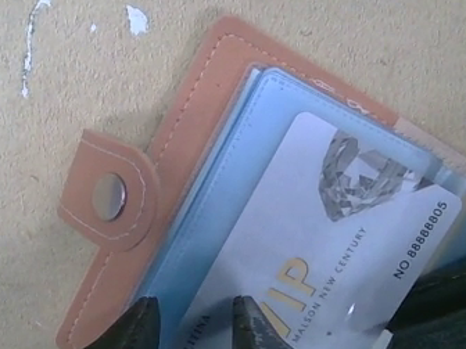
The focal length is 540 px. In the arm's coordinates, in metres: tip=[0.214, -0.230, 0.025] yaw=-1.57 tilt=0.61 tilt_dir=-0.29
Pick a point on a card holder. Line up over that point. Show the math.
Card holder: at (190, 144)
Where the gripper would land: (194, 307)
Gap right in the picture ≈ 0.001 m
Gap up in the picture ≈ 0.043 m
Picture right, in the arm's axes = (cos(yaw), sin(yaw)) = (cos(-1.57), sin(-1.57)) = (0.001, -1.000)
Picture up, in the arm's axes = (-sin(yaw), cos(yaw)) = (1.000, 0.001)
Move = gap right × picture right + gap up × picture up = 0.001 × (0.001, -1.000) + 0.043 × (1.000, 0.001) = (0.043, -0.001) m
Target = tip + move = (0.214, -0.230) + (0.043, -0.001) = (0.257, -0.231) m
Length of the move = √(0.043² + (-0.001)²) = 0.043 m
Already lined up (within 0.02 m)? 0.043 ≥ 0.02, so no
